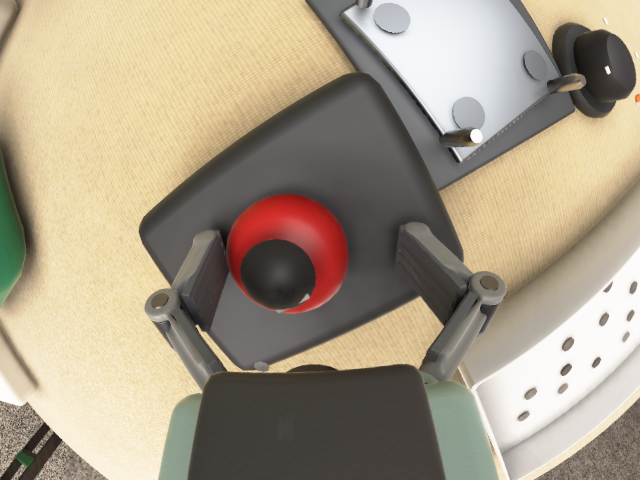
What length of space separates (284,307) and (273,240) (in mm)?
27

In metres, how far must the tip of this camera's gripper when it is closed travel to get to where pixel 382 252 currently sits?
0.033

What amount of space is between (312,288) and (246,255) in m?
0.030

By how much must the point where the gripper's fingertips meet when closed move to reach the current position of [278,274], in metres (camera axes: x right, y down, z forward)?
(-0.014, 0.011, -0.036)

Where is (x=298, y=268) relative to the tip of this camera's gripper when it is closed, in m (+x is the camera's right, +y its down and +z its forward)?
(-0.007, 0.009, -0.032)

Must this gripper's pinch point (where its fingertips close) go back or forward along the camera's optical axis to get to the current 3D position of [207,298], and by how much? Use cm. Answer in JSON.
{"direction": "back", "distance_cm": 2.5}

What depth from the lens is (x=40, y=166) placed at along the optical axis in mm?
201

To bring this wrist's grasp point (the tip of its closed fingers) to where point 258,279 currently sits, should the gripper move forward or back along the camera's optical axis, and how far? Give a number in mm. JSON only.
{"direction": "back", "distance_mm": 35}

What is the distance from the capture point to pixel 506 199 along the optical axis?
0.193 meters

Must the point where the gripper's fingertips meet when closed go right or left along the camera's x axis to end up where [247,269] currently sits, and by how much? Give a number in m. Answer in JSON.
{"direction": "left", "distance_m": 0.027}

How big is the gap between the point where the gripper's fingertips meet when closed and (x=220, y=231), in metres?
0.052

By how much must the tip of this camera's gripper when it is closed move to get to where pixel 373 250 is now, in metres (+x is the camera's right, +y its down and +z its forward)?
(0.028, 0.004, 0.002)

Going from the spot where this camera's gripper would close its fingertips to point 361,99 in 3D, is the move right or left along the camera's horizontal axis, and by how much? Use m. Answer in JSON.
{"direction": "right", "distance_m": 0.020}

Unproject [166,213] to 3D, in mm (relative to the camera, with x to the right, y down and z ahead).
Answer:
(-85, -15, 139)

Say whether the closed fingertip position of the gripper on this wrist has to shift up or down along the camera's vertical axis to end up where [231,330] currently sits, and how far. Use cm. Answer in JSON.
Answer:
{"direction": "down", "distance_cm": 5.3}

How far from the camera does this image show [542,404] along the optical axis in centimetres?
26.5

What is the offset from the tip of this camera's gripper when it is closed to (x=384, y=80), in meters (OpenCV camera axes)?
(0.045, -0.111, 0.030)

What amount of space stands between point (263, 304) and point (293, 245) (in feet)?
0.088

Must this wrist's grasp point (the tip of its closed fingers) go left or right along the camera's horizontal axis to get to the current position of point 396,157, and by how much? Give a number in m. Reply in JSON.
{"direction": "right", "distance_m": 0.037}

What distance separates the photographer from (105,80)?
0.576 feet
